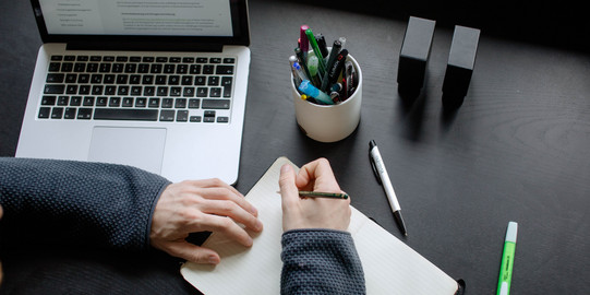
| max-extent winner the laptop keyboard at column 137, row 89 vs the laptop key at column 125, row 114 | laptop keyboard |
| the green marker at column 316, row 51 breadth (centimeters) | 0.9 |
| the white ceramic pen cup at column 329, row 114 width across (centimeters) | 9.1 |
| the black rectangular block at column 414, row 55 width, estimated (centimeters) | 3.8 |
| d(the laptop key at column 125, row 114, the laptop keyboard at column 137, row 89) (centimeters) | 4.2 |
